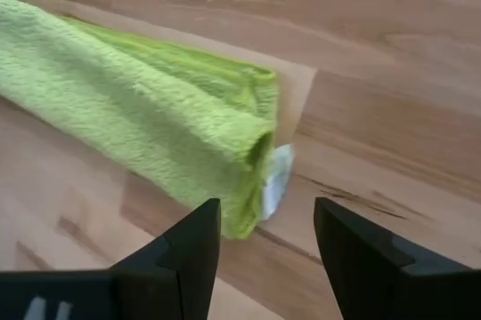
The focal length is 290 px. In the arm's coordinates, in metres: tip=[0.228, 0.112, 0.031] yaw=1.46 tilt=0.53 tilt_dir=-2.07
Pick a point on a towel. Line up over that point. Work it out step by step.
Towel: at (169, 106)
Where the gripper would land: (303, 184)
Offset right in the picture ≈ -0.070 m
Offset up in the picture ≈ 0.039 m
Picture right, in the arm's axes = (cos(yaw), sin(yaw)) = (cos(1.46), sin(1.46)) = (0.111, 0.994)
Picture up, in the arm's axes = (-sin(yaw), cos(yaw)) = (-0.994, 0.111)
Move = offset right × picture right + offset up × picture up = -0.070 × (0.111, 0.994) + 0.039 × (-0.994, 0.111) = (-0.047, -0.065) m
Target = tip + move = (0.228, 0.112) + (-0.047, -0.065) = (0.181, 0.047) m
Distance to move = √((-0.047)² + (-0.065)²) = 0.080 m
Lined up before the move (within 0.02 m)? 0.080 ≥ 0.02, so no
